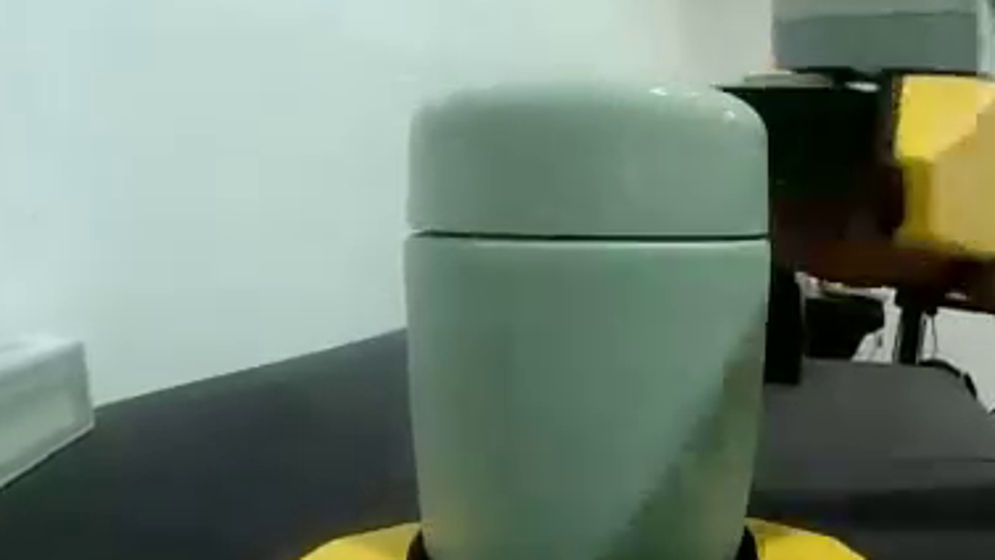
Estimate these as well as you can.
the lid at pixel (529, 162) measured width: 0.7 in.
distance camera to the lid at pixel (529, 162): 2.6 in.
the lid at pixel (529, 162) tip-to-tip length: 2.0 in.
